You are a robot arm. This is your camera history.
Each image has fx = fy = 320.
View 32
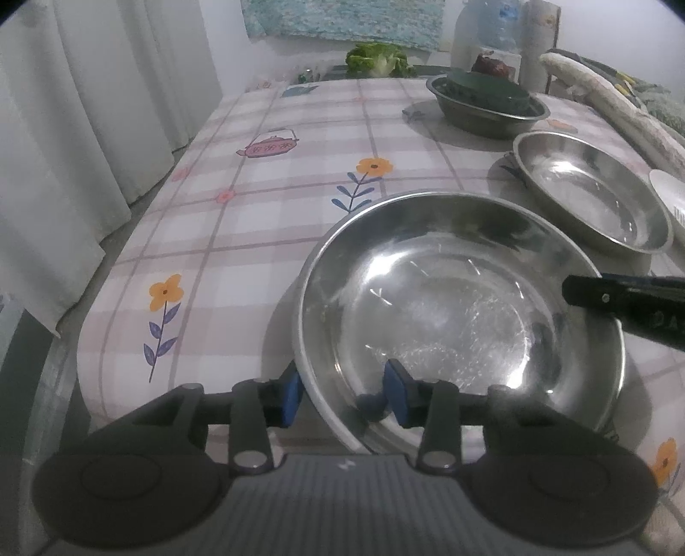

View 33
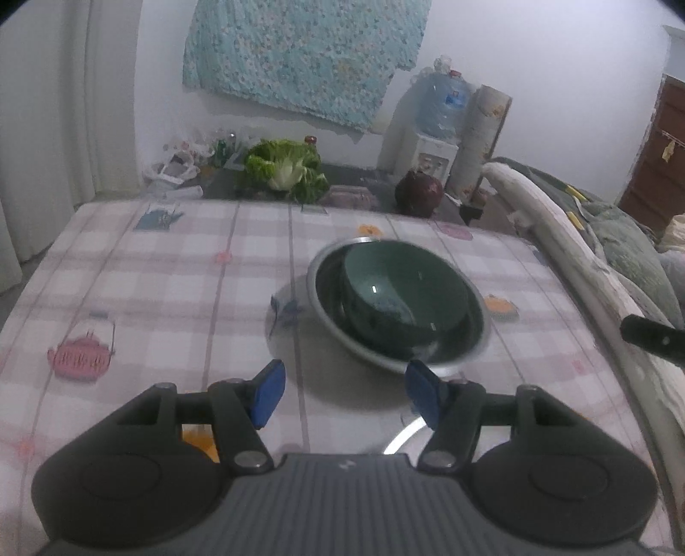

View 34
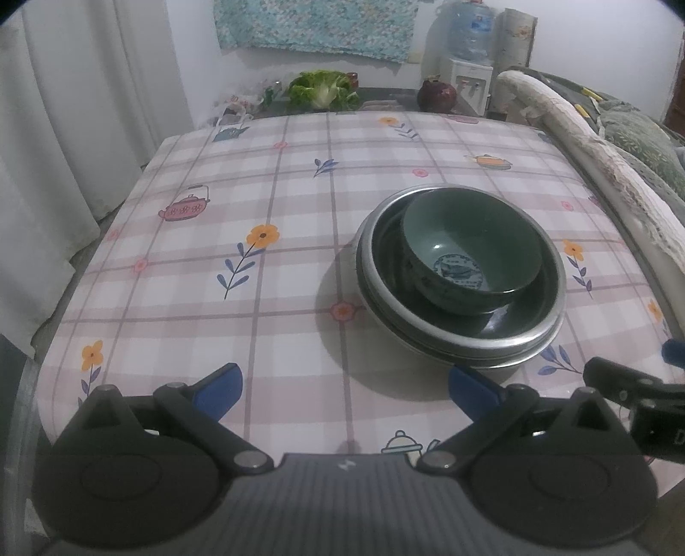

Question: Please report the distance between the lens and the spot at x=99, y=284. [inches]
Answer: 11.6

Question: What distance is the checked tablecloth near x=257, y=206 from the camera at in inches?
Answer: 14.4

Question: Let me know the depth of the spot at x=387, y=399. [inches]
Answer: 8.8

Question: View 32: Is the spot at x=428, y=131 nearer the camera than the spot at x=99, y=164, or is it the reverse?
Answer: spot at x=428, y=131

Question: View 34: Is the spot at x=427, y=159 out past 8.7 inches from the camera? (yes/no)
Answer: Yes

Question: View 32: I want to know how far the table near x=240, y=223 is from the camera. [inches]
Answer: 10.3

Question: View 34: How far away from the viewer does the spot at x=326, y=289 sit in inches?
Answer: 11.3

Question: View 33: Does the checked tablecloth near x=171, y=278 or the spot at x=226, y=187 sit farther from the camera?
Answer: spot at x=226, y=187

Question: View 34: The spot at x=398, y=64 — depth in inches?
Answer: 66.9

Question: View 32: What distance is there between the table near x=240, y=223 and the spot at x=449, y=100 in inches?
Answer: 10.5

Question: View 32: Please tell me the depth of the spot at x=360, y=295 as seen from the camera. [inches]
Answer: 7.3

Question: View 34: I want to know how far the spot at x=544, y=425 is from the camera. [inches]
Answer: 3.1

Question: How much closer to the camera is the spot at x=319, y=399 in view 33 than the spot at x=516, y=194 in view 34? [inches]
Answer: 5.8

